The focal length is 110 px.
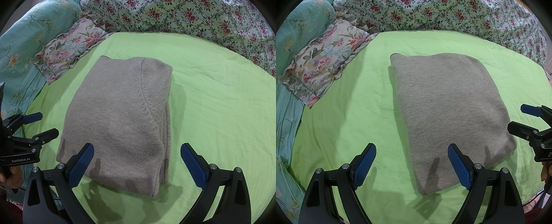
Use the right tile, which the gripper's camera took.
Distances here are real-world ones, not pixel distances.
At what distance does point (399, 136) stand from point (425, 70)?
150mm

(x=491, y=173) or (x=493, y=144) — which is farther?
(x=493, y=144)

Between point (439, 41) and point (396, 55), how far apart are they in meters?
0.195

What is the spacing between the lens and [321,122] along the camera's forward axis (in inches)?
9.45

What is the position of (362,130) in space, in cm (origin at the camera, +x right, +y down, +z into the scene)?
(-11.4, 3.5, 22.2)

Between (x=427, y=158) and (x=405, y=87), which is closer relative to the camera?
(x=427, y=158)

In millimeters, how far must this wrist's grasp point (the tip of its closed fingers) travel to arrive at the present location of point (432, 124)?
50

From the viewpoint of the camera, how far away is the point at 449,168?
0.466ft

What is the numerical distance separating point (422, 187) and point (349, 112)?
0.246m

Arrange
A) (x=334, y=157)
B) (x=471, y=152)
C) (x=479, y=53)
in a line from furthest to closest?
(x=479, y=53), (x=334, y=157), (x=471, y=152)

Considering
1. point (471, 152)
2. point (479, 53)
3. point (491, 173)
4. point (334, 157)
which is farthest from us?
point (479, 53)

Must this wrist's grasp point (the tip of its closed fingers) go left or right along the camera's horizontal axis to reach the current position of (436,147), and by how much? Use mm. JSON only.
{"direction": "right", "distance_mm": 35}

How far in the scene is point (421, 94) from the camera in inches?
7.40

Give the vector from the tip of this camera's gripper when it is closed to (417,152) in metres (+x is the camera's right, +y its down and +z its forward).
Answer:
(0.008, 0.023, 0.027)

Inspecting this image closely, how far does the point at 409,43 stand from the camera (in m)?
0.333

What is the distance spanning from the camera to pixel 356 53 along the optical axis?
13.37 inches

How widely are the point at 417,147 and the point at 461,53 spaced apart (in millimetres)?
345

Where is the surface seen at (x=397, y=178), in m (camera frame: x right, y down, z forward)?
(-0.028, 0.116, 0.171)

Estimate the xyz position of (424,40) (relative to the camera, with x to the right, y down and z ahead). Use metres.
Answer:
(0.046, -0.288, 0.334)

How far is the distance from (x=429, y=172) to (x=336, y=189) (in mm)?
226

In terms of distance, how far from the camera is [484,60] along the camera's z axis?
0.288m

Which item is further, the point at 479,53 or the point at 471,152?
the point at 479,53

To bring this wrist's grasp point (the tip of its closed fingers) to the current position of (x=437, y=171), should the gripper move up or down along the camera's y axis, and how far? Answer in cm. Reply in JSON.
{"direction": "down", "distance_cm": 5.1}

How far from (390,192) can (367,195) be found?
52mm

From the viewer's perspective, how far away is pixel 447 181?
0.137 m

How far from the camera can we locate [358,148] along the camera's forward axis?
0.668 ft

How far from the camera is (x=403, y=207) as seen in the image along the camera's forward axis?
14.2 centimetres
